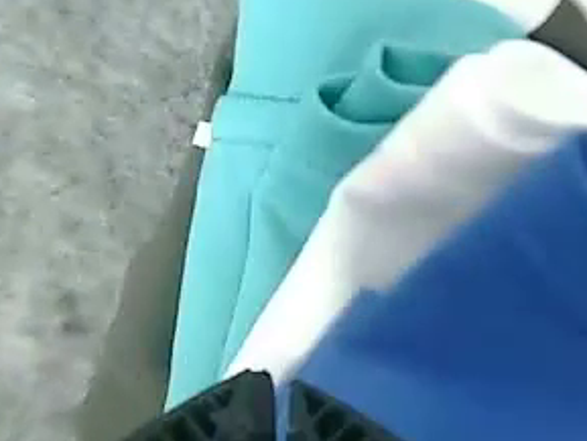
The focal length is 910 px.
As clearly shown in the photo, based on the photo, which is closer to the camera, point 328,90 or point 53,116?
point 328,90

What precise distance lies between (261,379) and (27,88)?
84mm

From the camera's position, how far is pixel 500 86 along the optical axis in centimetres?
12.0

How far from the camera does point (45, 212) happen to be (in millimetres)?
190

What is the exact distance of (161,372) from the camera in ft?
0.586

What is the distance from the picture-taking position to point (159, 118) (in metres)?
0.186

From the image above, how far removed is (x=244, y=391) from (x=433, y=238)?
3.5cm

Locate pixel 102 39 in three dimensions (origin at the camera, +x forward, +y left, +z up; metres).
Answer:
(0.182, 0.037, 0.035)

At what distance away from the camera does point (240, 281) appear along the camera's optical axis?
0.161 m

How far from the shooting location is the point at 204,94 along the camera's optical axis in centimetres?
18.5

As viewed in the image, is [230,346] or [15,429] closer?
[230,346]

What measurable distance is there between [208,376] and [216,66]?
6.2 cm

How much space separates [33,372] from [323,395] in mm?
95

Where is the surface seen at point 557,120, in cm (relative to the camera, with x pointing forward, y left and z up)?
(12.0, -3.5, 1.3)

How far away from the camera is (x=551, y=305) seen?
0.400ft

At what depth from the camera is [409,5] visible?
0.496 ft

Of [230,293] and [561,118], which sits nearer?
[561,118]
